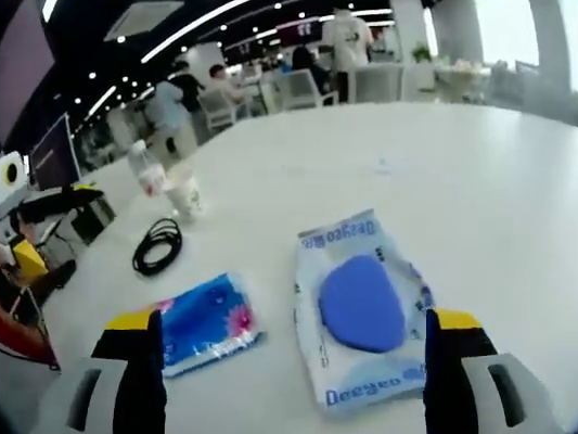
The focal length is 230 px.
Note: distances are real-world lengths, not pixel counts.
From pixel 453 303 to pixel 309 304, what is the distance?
5.68 inches

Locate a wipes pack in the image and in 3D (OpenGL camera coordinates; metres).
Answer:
[363,306], at (0.067, -0.081, -0.189)

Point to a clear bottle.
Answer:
(148, 174)

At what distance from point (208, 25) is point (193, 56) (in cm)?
84.2

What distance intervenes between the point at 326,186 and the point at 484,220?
0.860 ft

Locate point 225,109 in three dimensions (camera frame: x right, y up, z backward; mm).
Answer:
(-836, 1399, -2677)

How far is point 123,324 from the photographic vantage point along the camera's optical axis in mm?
70

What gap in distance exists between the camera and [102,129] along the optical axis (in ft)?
10.933

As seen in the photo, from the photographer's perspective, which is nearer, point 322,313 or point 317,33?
point 322,313

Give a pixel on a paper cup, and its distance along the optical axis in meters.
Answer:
(187, 194), 0.379 meters

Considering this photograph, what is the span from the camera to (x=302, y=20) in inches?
84.93

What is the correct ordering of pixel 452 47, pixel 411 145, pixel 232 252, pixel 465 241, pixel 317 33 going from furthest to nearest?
pixel 452 47 > pixel 317 33 > pixel 411 145 > pixel 232 252 > pixel 465 241

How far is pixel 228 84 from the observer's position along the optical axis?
252.8cm

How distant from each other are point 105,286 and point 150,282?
0.132 meters

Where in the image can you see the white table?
[526,184]

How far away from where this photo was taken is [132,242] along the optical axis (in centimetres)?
41.2

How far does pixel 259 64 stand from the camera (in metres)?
2.865

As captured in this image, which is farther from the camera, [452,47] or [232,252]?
[452,47]

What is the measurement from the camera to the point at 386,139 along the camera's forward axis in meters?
0.492

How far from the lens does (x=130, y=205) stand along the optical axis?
600 millimetres

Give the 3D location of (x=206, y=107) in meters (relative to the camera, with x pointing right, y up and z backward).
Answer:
(-1.113, 1.459, -2.705)
